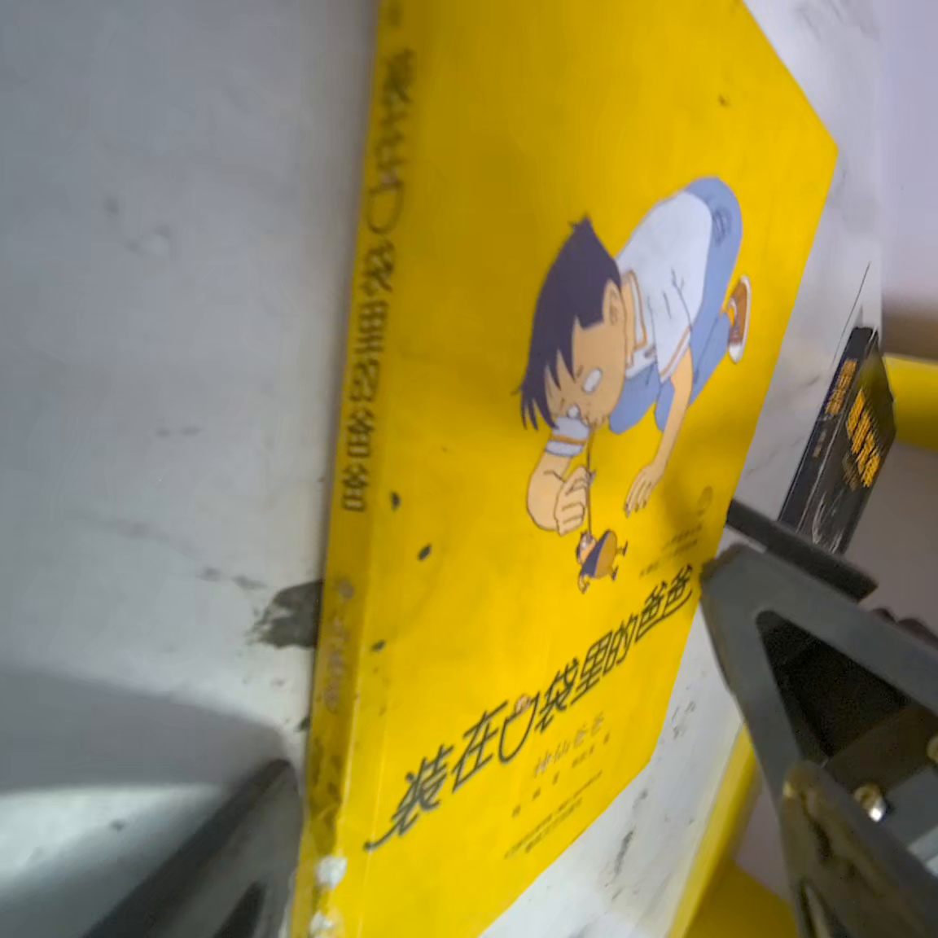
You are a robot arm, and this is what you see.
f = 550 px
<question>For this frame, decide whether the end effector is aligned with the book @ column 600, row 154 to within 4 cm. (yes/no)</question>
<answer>No</answer>
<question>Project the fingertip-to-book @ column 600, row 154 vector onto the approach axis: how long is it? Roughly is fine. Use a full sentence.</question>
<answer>The gripper's remaining advance to be level with the book @ column 600, row 154 is 5 cm.</answer>
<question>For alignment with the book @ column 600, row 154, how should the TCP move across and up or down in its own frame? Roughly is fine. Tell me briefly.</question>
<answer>Go 1 cm to the right and 9 cm up.</answer>
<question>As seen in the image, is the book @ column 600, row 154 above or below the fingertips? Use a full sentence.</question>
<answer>In the image, the book @ column 600, row 154 is above the fingertips.</answer>
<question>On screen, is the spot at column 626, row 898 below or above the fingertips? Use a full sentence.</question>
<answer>The spot at column 626, row 898 appears below the fingertips in the camera image.</answer>
